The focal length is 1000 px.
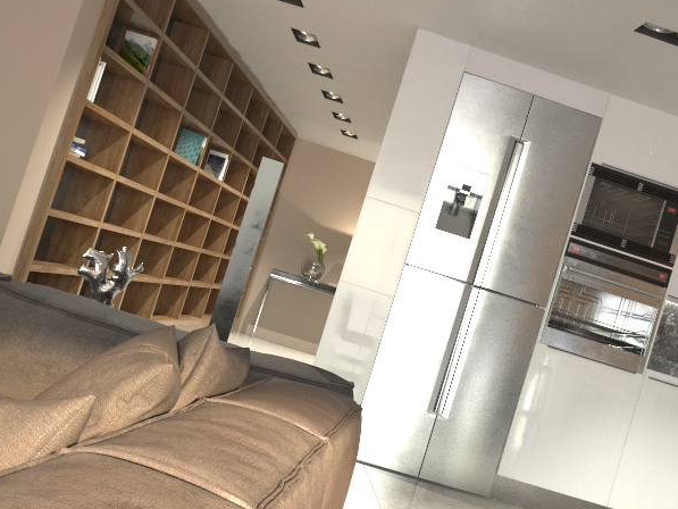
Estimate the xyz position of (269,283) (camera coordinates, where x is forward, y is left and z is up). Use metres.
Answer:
(11.94, 0.81, -0.34)

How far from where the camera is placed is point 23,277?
216 inches

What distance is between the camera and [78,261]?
254 inches

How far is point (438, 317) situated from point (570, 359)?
826 millimetres

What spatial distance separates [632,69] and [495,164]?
971 mm

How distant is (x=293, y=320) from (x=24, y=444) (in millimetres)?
11094

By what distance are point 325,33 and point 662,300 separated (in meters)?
2.79

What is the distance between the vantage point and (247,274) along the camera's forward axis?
327cm

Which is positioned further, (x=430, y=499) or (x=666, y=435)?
(x=666, y=435)

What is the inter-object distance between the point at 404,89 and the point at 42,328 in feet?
11.4

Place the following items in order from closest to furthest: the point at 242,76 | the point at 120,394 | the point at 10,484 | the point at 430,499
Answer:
the point at 10,484, the point at 120,394, the point at 430,499, the point at 242,76

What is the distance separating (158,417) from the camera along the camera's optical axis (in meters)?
1.67

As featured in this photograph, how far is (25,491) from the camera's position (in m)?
1.00

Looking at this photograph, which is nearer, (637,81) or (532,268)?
(637,81)

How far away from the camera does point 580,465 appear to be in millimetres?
5823

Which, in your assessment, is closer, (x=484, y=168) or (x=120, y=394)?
(x=120, y=394)

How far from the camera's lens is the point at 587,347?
5.84 meters

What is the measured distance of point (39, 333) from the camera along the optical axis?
271cm

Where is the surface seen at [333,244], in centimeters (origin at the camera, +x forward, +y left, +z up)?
(1244, 6, 12)

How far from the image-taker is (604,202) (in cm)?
586

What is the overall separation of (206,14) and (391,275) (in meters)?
2.61

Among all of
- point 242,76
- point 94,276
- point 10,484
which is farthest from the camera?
point 242,76

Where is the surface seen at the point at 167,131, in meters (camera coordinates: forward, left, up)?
(7.38, 1.25, 0.90)
